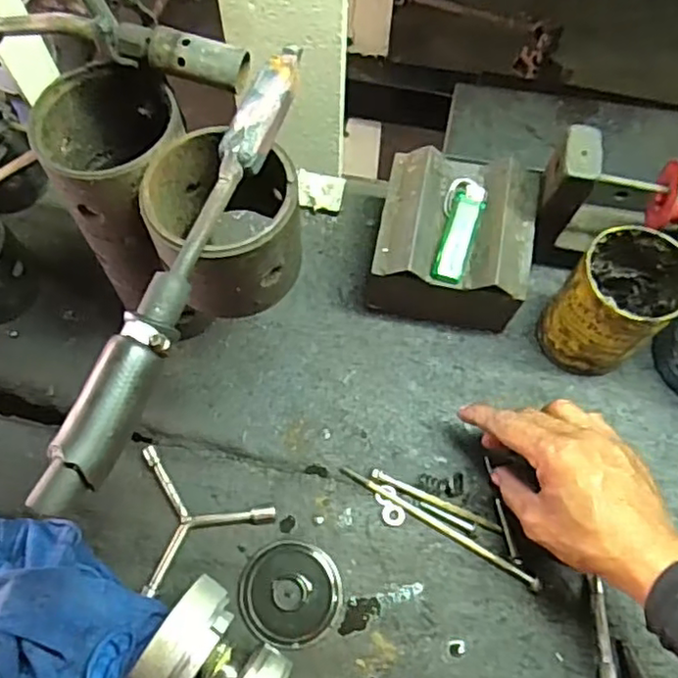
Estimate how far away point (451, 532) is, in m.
0.489
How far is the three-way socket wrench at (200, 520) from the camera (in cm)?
50.8
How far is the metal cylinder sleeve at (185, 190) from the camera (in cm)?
38.5
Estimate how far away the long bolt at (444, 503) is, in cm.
50.1
